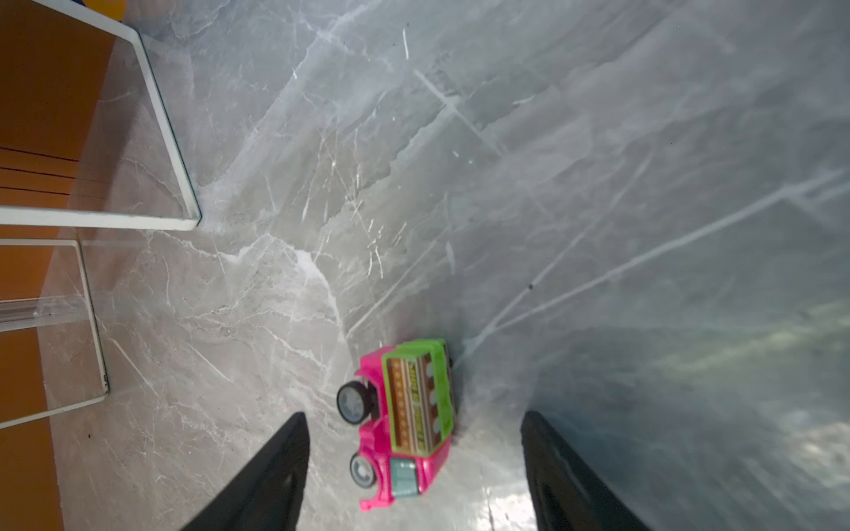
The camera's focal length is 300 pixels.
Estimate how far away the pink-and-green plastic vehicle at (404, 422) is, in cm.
10.2
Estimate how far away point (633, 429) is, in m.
0.085
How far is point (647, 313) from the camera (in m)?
0.082
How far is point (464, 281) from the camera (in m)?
0.110
